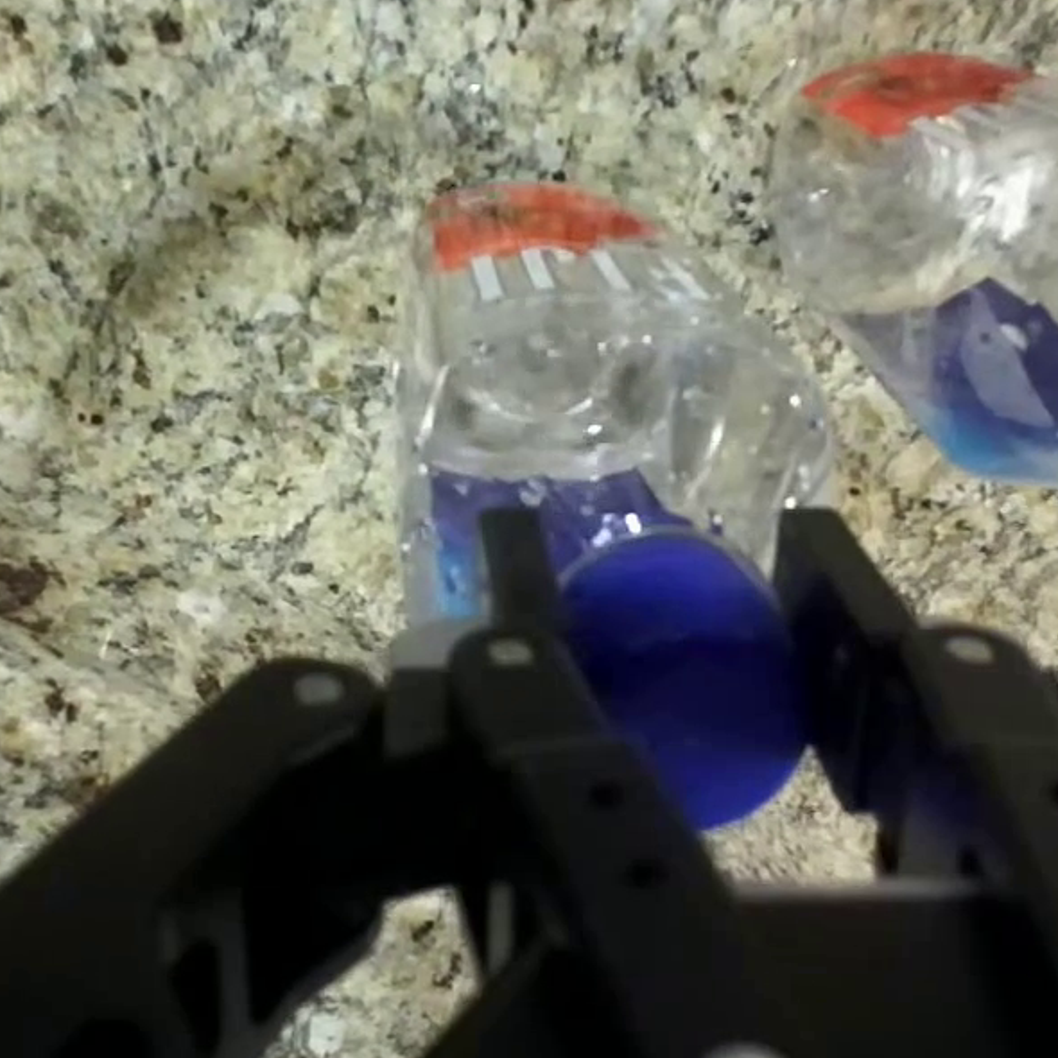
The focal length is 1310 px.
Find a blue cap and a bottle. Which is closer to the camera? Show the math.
Blue cap: at (676, 621), depth ≈ 15.2 cm
Bottle: at (1035, 241), depth ≈ 22.5 cm
Depths: 15.2 < 22.5
Answer: blue cap
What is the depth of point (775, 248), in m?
0.354
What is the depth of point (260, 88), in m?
0.341
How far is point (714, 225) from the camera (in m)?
0.359
